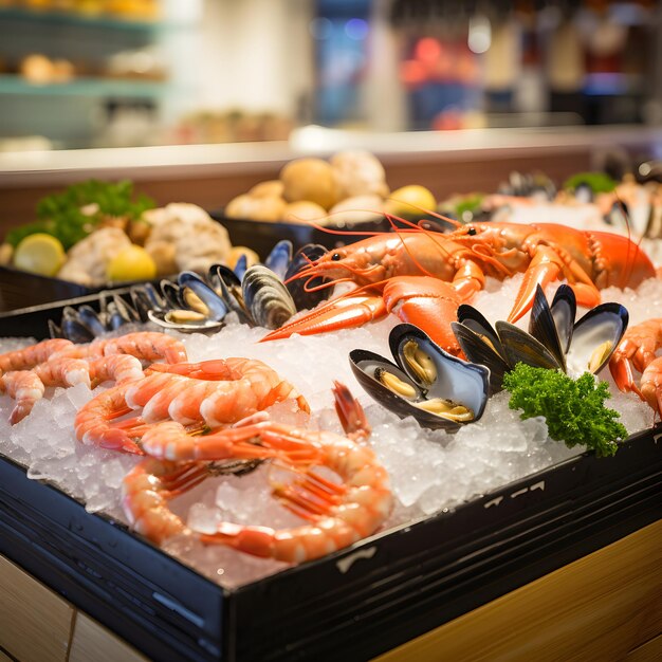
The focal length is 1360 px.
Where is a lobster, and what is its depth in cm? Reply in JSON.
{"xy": [462, 273], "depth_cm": 83.3}
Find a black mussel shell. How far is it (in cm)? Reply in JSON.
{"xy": [422, 389], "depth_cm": 70.1}
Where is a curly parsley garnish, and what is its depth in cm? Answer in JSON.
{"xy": [81, 210], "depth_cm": 109.3}
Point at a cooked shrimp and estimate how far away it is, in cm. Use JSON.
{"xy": [298, 494], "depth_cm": 60.9}
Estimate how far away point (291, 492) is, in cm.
61.0
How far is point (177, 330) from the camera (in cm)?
82.0
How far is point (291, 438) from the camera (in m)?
0.618
